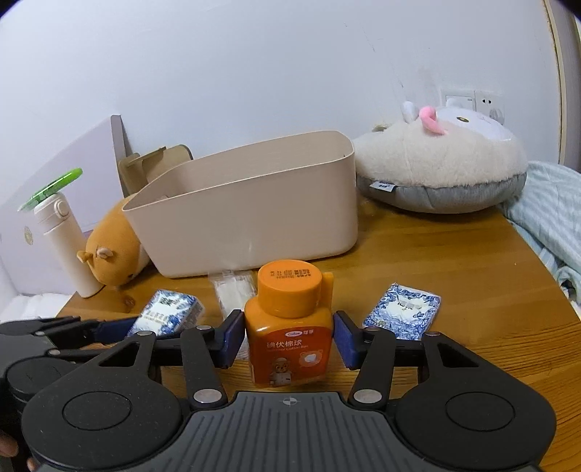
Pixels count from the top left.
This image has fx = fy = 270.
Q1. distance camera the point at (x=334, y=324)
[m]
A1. Maybe 0.131 metres.

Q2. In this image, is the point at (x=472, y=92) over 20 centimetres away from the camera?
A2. Yes.

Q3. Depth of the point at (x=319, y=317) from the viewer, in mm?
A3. That's 128 millimetres.

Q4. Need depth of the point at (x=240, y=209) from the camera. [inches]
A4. About 10.5 inches from the camera.

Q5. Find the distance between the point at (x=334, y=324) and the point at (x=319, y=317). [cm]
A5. About 1.0 centimetres apart.

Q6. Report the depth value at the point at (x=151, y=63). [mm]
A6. Depth: 473 millimetres.

